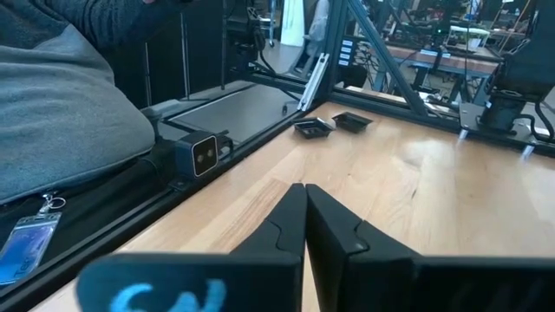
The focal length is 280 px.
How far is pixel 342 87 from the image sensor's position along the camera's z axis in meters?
0.679

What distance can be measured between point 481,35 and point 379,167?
207.8 cm

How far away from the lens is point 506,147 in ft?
1.738

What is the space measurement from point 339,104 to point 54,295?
593 millimetres

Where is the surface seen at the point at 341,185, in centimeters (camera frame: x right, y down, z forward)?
(8.6, 4.0, 37.0)

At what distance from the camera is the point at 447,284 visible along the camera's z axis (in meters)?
0.034

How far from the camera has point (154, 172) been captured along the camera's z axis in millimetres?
543

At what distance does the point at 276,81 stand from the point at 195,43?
2.284 meters

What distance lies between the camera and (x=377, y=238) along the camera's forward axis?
0.215 ft

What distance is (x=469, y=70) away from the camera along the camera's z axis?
1550 millimetres

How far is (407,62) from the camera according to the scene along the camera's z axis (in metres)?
1.654

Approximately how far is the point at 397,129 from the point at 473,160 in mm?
142

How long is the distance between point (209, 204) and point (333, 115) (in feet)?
1.218

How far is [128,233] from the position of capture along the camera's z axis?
26.6cm

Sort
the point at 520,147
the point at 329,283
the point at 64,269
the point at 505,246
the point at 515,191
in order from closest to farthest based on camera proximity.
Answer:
the point at 329,283, the point at 64,269, the point at 505,246, the point at 515,191, the point at 520,147

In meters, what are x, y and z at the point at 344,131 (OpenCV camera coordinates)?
(0.130, -0.046, 0.529)

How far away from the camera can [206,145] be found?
337mm

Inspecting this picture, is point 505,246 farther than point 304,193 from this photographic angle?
Yes

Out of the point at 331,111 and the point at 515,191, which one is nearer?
the point at 515,191

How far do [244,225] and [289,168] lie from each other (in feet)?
0.430

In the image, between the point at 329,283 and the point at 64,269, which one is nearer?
the point at 329,283

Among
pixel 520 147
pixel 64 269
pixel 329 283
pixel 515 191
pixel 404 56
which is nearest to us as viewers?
pixel 329 283

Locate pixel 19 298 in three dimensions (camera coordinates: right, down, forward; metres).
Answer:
(-0.180, 0.100, 0.196)
